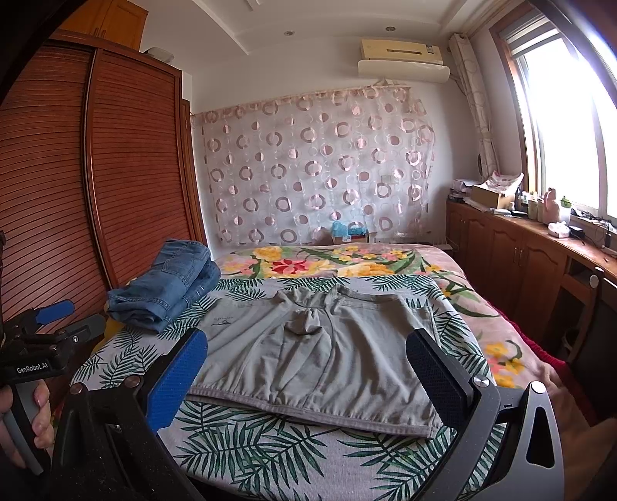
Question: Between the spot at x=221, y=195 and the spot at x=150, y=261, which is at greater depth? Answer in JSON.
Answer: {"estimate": "spot at x=221, y=195"}

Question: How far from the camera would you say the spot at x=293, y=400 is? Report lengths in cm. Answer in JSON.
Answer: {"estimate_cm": 23.8}

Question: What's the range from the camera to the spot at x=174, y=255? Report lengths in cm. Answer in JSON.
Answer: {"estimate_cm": 52.6}

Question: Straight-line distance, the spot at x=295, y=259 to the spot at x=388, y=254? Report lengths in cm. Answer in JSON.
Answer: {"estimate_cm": 55.8}

